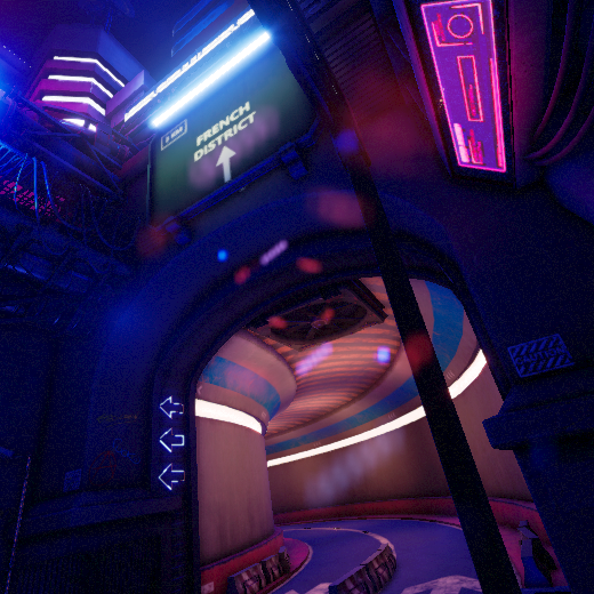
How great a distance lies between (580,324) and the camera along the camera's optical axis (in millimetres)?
6760

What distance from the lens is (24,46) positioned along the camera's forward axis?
118ft

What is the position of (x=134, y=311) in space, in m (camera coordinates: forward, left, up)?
(14.40, 6.47, -0.58)

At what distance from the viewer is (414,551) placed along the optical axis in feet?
61.8

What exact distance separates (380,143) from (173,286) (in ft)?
30.9

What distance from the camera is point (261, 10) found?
2824mm

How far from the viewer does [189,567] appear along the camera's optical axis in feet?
46.7

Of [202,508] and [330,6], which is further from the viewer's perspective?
[202,508]

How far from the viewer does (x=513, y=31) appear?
16.5 ft

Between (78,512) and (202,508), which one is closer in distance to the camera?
(78,512)

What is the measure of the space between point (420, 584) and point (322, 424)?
34.4 meters

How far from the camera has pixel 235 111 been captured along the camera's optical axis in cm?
1376

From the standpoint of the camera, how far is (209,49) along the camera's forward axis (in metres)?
19.5

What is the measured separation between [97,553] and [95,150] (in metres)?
15.9

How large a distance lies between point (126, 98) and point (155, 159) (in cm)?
1392

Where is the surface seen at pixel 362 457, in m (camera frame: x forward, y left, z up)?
(43.41, -7.75, -19.06)

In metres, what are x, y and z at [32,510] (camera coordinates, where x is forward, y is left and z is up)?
(12.56, 9.22, -7.43)

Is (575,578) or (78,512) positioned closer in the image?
(575,578)

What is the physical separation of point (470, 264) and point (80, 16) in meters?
56.1

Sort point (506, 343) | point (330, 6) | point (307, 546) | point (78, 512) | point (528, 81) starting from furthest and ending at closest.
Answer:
point (307, 546) > point (78, 512) > point (330, 6) > point (506, 343) > point (528, 81)

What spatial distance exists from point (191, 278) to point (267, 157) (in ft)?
19.2

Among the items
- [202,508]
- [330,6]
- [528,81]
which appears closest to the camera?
[528,81]

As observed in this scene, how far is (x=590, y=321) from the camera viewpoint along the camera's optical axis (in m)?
6.71
